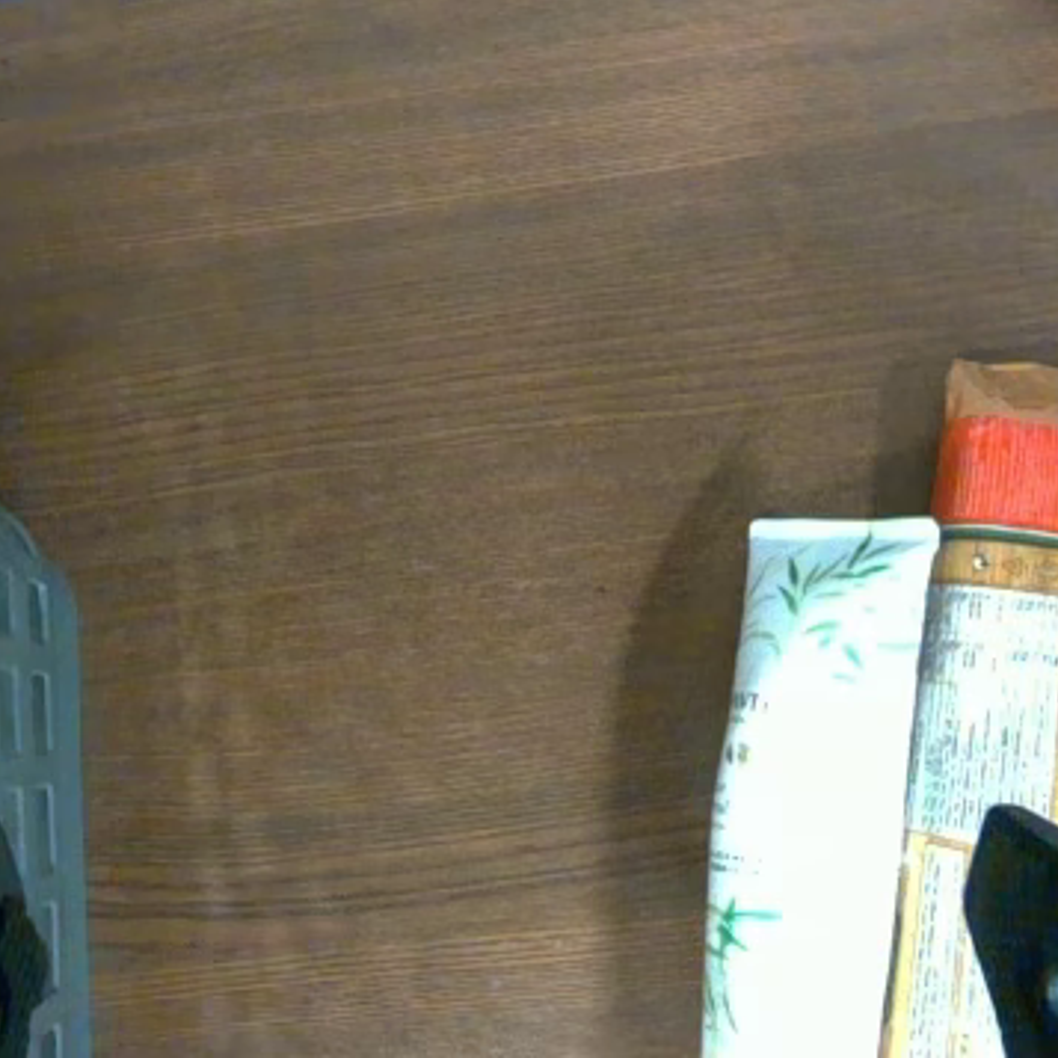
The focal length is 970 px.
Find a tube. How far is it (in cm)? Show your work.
Position in the image: (810, 786)
Endpoints: (717, 776), (903, 797)
Apparent span = sqrt((903 - 717)^2 + (797 - 776)^2) = 187 px
Physical span: about 5.7 cm
Distance from the camera = focal length * physical span / apparent span = 970 * 5.7 / 187 = 29.6 cm
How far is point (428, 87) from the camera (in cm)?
41.5
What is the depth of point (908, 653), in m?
0.299
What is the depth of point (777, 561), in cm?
31.5
